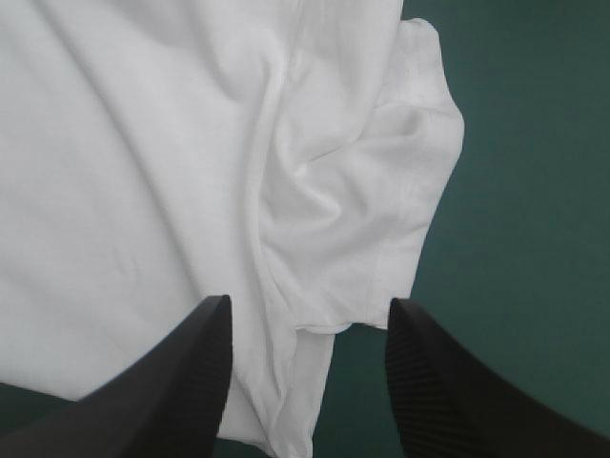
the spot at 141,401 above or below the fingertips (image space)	below
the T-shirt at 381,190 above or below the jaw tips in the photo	above
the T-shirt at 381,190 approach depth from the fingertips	14.3 centimetres
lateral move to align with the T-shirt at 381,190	4.1 centimetres to the right
